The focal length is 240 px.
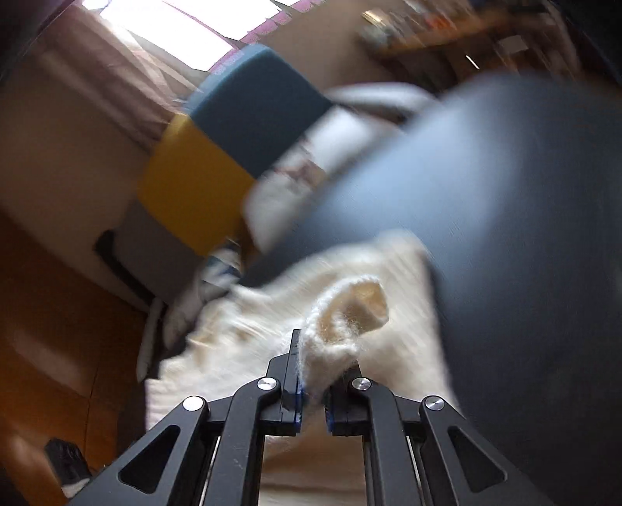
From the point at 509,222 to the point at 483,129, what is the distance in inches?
5.55

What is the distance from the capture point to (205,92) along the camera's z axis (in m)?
0.60

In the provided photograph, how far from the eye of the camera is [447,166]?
0.20 m

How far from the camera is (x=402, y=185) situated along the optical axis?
23.8 centimetres

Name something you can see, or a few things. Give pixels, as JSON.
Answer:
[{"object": "fuzzy sleeve cuff", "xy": [350, 312]}]

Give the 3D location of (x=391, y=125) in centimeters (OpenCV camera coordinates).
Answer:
(20.6, -37.1, 50.2)

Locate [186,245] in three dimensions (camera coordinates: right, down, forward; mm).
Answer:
(-506, -107, 891)

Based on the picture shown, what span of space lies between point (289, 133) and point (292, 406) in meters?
0.81

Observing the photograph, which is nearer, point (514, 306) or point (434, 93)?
point (514, 306)

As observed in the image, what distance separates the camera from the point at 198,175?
748 mm

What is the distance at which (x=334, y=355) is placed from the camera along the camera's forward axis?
0.08 metres

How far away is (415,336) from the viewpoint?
0.14m

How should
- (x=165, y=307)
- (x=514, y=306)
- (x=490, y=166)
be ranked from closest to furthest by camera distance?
(x=514, y=306) < (x=490, y=166) < (x=165, y=307)

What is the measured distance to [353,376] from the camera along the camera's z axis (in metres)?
0.09

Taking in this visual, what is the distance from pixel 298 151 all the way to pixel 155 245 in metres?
0.72

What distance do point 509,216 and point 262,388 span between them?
0.20 meters

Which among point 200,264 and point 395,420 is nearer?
point 395,420

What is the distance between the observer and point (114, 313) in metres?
1.18
